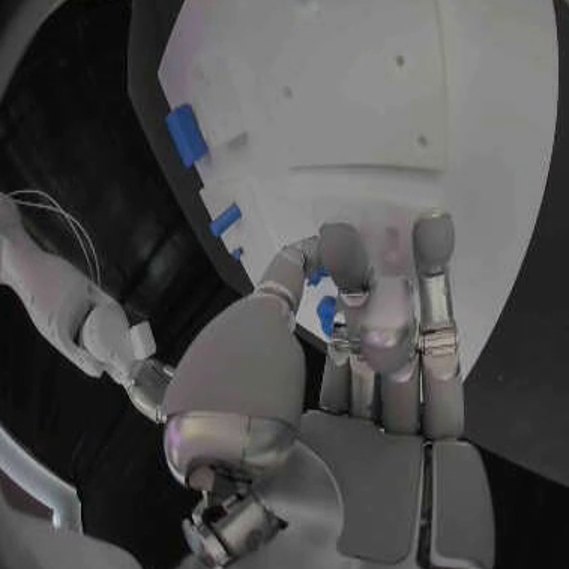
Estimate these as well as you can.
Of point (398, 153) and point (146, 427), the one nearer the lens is point (398, 153).
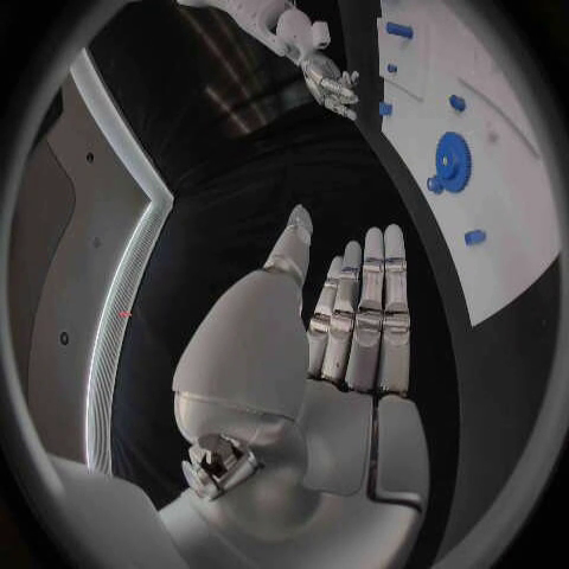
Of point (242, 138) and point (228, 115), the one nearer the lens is point (228, 115).
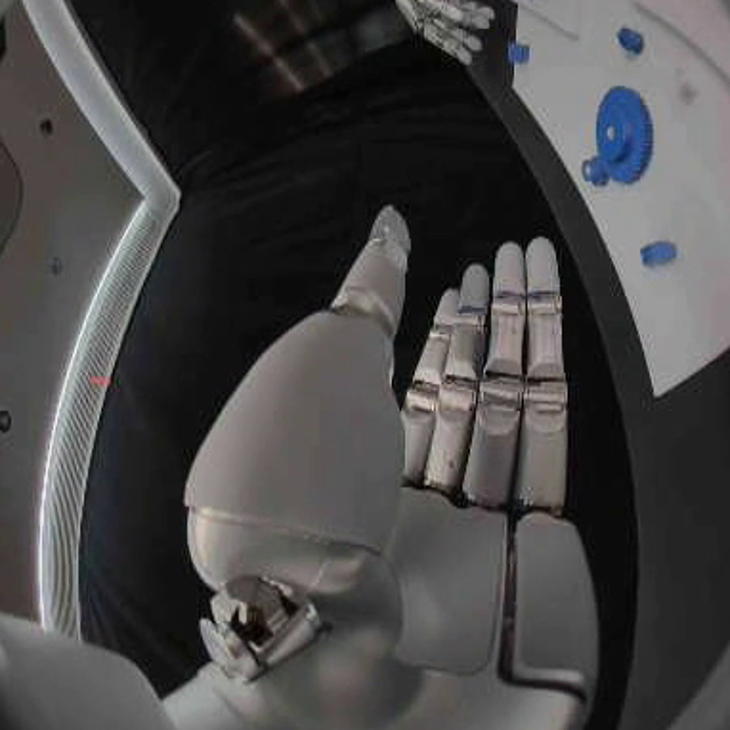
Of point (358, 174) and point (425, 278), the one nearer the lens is point (425, 278).
